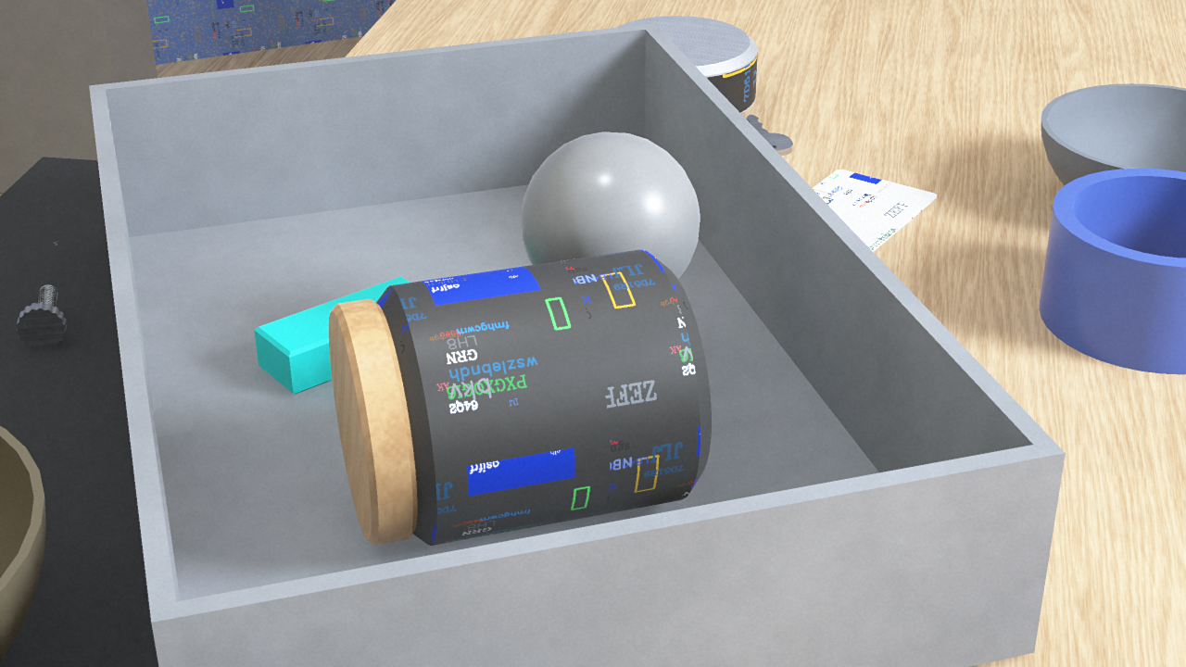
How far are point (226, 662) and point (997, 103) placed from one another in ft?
1.998

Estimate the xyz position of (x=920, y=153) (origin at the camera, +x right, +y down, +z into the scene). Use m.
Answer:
(0.166, -0.091, 0.872)

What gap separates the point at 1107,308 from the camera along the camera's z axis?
683mm

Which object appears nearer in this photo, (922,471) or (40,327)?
(922,471)

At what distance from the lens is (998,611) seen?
0.524m

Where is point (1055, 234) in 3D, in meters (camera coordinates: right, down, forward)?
(0.189, -0.040, 0.702)

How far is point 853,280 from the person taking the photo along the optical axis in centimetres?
61.5

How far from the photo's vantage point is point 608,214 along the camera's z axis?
610 millimetres

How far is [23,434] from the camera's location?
650 millimetres

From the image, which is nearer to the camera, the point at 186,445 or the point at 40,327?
the point at 186,445

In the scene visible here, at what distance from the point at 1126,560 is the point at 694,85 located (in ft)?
0.937

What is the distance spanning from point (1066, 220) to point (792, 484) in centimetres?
17.7

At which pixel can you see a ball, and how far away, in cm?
(611, 203), 61.0 cm

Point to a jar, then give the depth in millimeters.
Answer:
[520, 397], 538 millimeters

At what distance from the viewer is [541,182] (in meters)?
0.626

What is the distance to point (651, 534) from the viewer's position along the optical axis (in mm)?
470

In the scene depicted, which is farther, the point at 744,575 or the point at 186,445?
the point at 186,445

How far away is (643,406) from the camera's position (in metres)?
0.548

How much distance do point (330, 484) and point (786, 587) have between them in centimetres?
19.2
